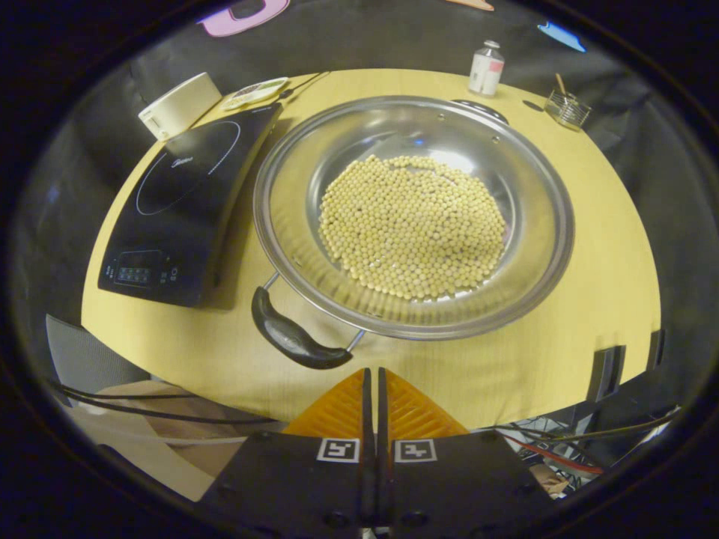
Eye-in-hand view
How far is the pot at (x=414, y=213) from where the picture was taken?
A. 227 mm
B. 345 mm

A.

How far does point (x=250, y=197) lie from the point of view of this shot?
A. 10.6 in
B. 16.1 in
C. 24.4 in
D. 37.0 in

A.

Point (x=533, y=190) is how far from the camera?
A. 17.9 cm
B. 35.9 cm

A.

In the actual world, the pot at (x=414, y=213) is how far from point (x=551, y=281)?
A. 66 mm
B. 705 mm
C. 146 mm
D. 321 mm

C.

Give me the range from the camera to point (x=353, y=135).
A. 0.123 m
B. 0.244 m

B.

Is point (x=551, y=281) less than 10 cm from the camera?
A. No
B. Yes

A.

